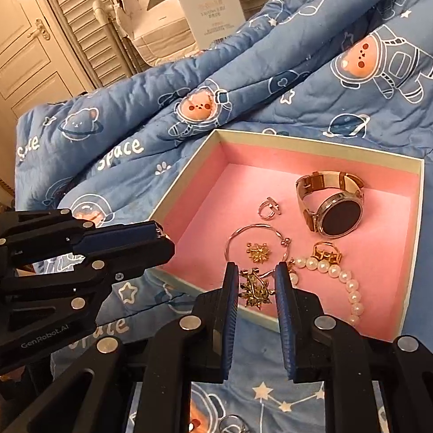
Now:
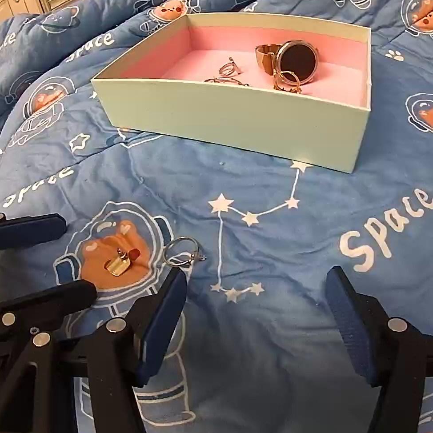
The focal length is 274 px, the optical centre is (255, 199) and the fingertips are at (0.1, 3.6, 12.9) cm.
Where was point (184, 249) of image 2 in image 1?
[233, 422]
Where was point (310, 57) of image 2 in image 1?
[355, 210]
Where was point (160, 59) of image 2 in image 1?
[194, 190]
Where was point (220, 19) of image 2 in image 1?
[255, 138]
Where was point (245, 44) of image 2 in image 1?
[284, 166]
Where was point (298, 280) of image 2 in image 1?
out of view
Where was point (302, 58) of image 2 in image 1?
[346, 214]
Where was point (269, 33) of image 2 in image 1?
[310, 160]
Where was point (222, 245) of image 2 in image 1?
[263, 425]
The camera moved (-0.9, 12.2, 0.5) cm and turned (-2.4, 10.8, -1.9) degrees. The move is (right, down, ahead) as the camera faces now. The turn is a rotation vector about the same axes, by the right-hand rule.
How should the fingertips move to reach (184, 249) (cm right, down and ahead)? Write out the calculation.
Match in image 1: (233, 422)
Lens distortion: too large to triangulate
Estimated depth ≈ 13.8 cm
Right of the camera = (x - centre x) * depth / focal length = (184 - 255) * 13.8 / 274 = -3.6 cm
Down from the camera = (y - centre y) * depth / focal length = (249 - 199) * 13.8 / 274 = 2.5 cm
Offset = (right, down, depth) - fingertips = (-3.6, 2.5, 13.8) - (0.1, 3.6, 12.9) = (-3.7, -1.1, 0.9) cm
Between the fingers? maybe
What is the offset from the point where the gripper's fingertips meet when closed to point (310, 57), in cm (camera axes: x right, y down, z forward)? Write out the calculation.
Match in image 1: (355, 210)
Lens distortion: too large to triangulate
Estimated depth ≈ 20.8 cm
Right of the camera ≈ 4.7 cm
Down from the camera ≈ -12.1 cm
Offset = (right, down, depth) - fingertips = (4.7, -12.1, 20.8) - (0.1, 3.6, 12.9) = (4.6, -15.7, 7.9) cm
Between the fingers? no
